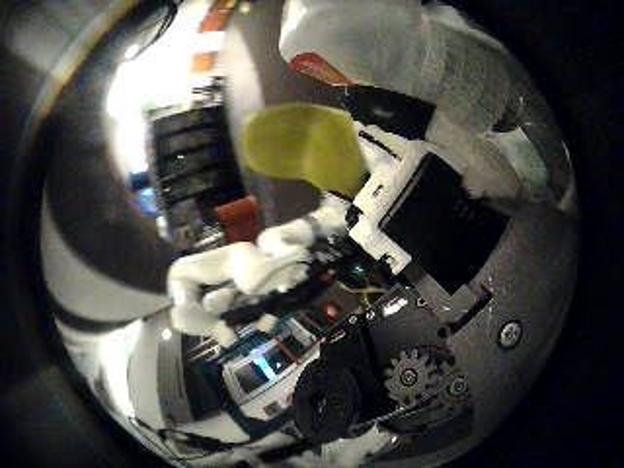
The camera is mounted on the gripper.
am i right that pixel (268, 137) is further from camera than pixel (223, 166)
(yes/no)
No
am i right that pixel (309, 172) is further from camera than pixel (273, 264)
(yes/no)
Yes
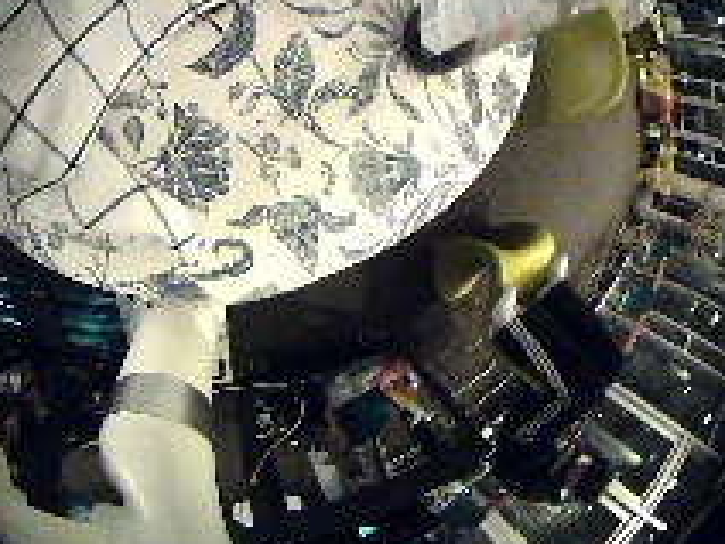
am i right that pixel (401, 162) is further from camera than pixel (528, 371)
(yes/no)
No
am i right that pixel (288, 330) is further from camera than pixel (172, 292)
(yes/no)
Yes
